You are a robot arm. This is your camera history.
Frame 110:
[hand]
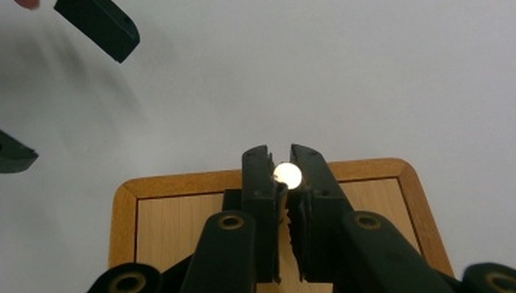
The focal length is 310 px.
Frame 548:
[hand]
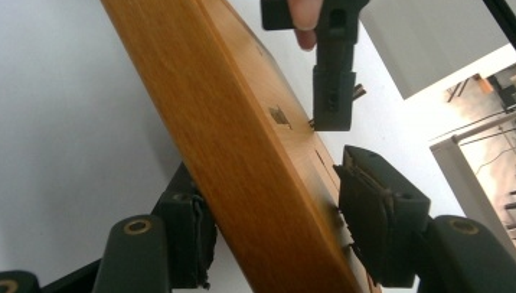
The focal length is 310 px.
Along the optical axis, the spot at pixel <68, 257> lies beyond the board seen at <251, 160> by 5.0cm.
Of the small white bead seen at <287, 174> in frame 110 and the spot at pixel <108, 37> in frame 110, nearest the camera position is the small white bead seen at <287, 174> in frame 110.
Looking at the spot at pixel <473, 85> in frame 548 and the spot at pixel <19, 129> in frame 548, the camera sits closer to the spot at pixel <19, 129> in frame 548.
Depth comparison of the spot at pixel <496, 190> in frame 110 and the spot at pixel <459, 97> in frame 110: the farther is the spot at pixel <459, 97> in frame 110.
